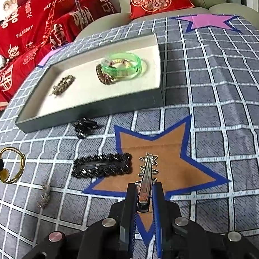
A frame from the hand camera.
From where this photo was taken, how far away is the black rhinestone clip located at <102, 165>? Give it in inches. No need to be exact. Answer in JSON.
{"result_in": 8}
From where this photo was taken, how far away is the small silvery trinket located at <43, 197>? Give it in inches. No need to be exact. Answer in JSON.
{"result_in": 8}
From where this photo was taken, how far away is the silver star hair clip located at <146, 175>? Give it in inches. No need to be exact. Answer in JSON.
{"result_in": 5}
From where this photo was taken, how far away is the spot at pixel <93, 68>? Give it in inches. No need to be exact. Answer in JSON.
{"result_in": 15}
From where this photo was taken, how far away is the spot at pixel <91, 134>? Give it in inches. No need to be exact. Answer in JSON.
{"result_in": 10}
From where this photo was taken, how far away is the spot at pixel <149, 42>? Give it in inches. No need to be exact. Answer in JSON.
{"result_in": 14}
